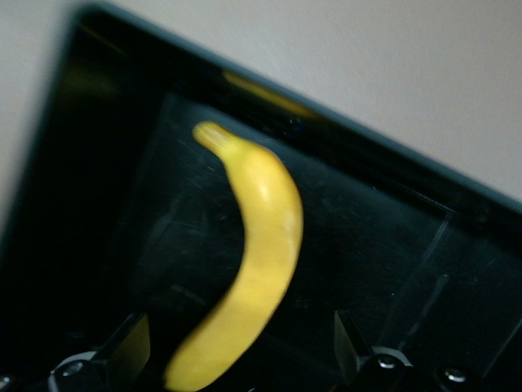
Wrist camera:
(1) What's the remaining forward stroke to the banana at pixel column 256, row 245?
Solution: about 4.0 centimetres
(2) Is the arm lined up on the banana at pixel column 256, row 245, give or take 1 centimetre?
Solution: no
